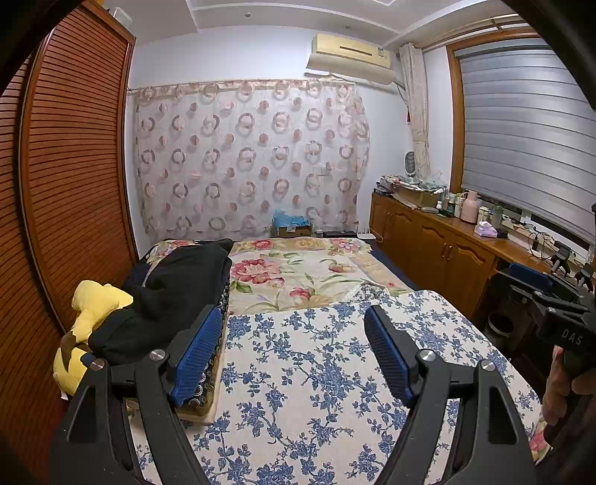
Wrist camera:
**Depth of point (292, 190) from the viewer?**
197.7 cm

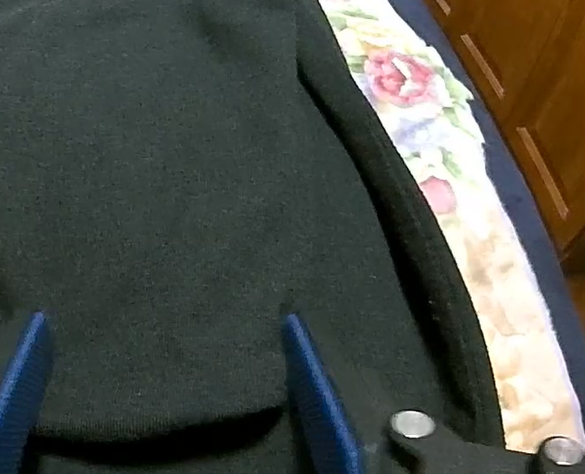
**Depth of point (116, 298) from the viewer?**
13.2 cm

